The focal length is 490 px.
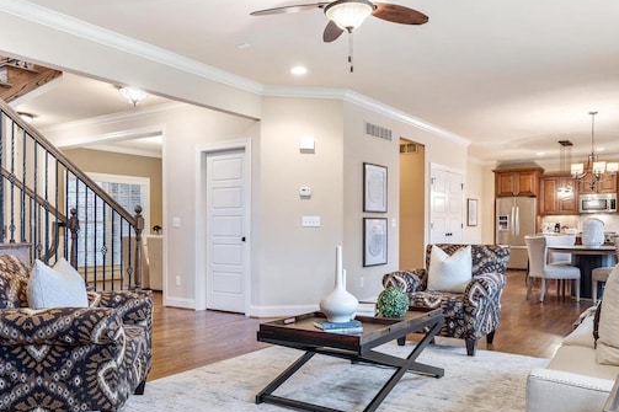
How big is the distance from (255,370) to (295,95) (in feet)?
11.1

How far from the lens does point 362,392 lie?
296 cm

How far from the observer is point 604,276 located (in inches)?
241

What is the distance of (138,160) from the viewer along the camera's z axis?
1006cm

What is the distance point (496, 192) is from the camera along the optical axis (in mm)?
11533

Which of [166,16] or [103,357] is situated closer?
[103,357]

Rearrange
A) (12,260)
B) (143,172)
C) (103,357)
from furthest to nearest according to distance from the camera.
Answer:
(143,172) → (12,260) → (103,357)

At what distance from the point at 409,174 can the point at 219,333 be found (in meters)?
4.57

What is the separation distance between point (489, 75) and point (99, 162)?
7.18 metres

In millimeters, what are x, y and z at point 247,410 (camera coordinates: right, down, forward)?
(-344, 1144, 2697)

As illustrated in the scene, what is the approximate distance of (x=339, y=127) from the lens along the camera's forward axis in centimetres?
581

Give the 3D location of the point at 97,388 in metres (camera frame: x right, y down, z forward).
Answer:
(-0.99, 0.86, 2.28)

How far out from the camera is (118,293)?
9.71 ft

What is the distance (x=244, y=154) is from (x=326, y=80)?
130 cm

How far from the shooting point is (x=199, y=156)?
6187 millimetres

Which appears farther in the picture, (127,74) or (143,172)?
(143,172)

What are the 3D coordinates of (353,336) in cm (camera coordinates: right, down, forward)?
(22, 66, 245)

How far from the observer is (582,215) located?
425 inches

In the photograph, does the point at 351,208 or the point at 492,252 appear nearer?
the point at 492,252

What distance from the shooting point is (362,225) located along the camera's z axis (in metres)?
6.11

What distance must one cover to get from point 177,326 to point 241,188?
1760 millimetres

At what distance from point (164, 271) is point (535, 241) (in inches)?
200

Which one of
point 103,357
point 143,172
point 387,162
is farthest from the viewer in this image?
point 143,172
